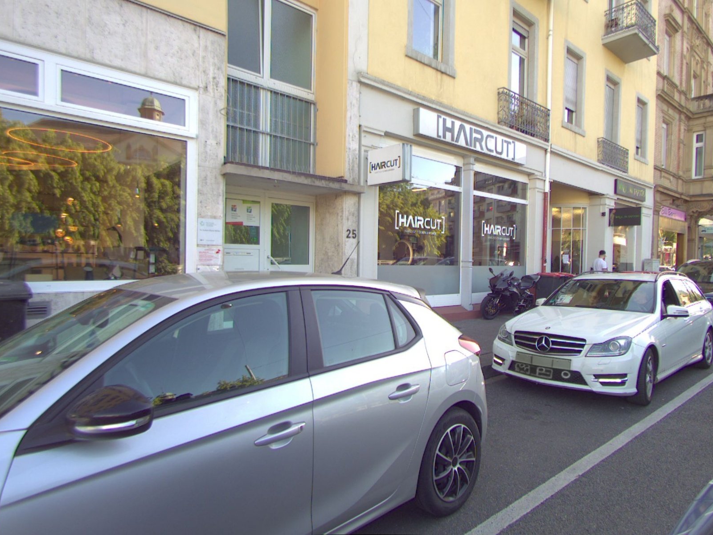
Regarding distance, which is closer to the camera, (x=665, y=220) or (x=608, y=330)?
(x=608, y=330)

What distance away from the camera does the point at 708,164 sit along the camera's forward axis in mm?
20255

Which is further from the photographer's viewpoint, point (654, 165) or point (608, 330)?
point (654, 165)

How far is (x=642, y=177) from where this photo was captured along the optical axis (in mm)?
16509

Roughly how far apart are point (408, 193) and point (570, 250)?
22.5 ft

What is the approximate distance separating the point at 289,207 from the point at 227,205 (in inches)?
78.5

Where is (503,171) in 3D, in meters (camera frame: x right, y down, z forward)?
(3.75, -2.34, 11.16)

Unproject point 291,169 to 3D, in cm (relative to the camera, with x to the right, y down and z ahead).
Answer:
(-114, -166, 779)

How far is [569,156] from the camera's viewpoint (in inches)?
509

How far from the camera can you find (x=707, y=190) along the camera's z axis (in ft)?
66.3

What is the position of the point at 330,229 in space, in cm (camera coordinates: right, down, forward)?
(-47, -66, 801)

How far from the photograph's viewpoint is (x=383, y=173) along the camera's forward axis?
765cm

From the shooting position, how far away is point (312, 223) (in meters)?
8.34

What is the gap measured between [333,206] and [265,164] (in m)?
1.79

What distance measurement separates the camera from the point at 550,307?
5.88m

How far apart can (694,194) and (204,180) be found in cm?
2315

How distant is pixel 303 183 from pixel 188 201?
1882mm

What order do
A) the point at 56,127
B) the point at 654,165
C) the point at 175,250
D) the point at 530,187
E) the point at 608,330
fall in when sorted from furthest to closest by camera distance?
1. the point at 654,165
2. the point at 530,187
3. the point at 175,250
4. the point at 56,127
5. the point at 608,330

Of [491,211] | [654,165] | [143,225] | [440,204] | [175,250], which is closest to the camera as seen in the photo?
[175,250]

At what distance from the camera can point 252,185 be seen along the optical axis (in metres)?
7.54

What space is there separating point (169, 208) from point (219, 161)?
1.56 m

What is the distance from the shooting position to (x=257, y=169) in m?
6.40

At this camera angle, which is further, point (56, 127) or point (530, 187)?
point (530, 187)
